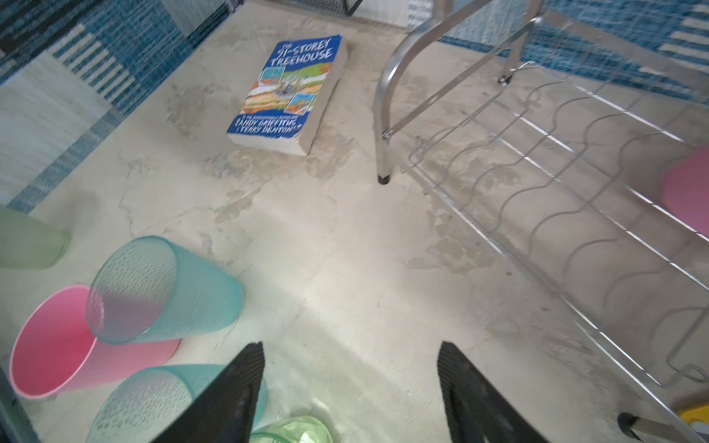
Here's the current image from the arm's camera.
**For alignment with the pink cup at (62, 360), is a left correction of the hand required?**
Yes.

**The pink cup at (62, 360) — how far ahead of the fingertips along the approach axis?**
0.092 m.

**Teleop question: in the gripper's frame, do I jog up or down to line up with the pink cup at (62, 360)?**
Down.

